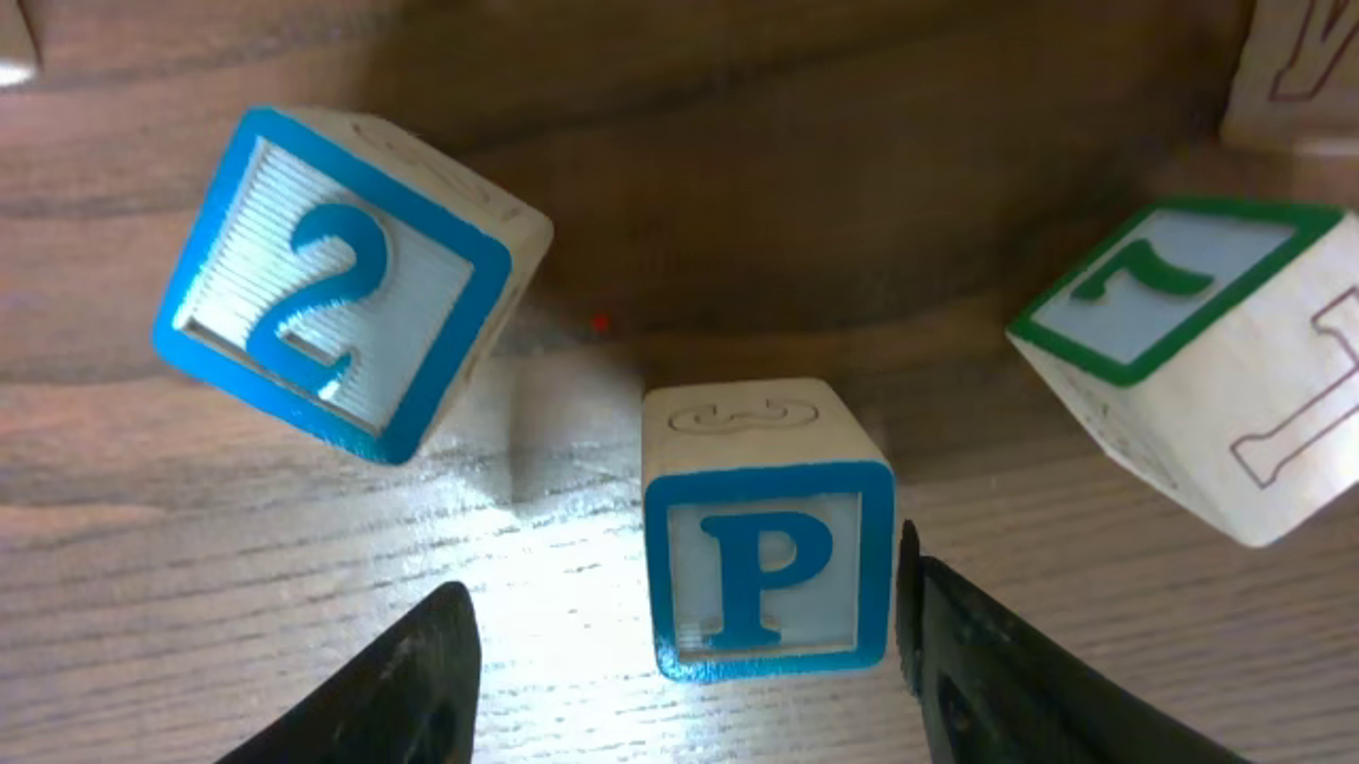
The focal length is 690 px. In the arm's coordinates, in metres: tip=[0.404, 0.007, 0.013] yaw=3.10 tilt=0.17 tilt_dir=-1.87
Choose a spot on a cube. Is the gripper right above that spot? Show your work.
Cube: at (767, 474)
Spot straight below the gripper: (671, 631)
Offset right in the picture ≈ 0.010 m
Offset up in the picture ≈ 0.026 m
Picture right, in the arm's axes = (cos(yaw), sin(yaw)) = (cos(3.10), sin(3.10)) = (-0.999, 0.042)
Picture up, in the arm's axes = (-sin(yaw), cos(yaw)) = (-0.042, -0.999)
Move = offset right × picture right + offset up × picture up = 0.010 × (-0.999, 0.042) + 0.026 × (-0.042, -0.999) = (-0.011, -0.026) m
New position = tip + move = (0.404, 0.007) + (-0.011, -0.026) = (0.393, -0.019) m
Length of the move = √((-0.011)² + (-0.026)²) = 0.028 m
Lined up (within 0.02 m)? 0.028 ≥ 0.02, so no
